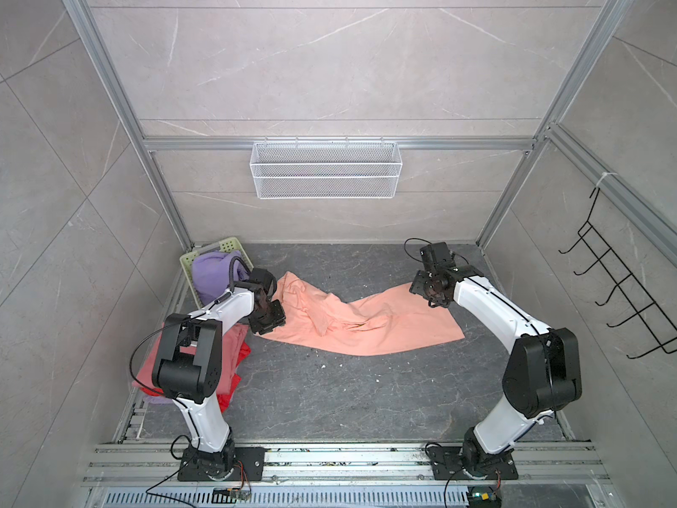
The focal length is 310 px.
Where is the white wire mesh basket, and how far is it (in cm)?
(281, 174), 95.3 cm
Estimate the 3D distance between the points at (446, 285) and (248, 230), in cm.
80.3
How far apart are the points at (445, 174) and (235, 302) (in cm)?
81.6
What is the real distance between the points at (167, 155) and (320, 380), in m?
0.841
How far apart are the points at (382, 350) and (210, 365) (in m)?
0.584
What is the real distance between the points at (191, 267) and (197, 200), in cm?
24.1
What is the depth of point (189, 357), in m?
0.519
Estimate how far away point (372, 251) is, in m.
1.207
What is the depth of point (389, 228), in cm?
120.8
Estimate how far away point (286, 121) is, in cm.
89.1
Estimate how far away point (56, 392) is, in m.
0.654
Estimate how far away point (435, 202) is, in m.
1.116
